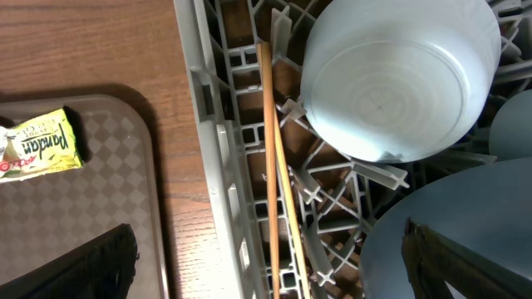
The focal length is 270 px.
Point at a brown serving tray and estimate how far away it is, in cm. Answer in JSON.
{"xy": [61, 207], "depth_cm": 25.8}
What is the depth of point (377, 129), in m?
0.162
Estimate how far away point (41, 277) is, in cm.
6.1
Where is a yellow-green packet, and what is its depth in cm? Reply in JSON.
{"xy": [39, 153], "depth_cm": 24.7}
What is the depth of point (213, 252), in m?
0.260
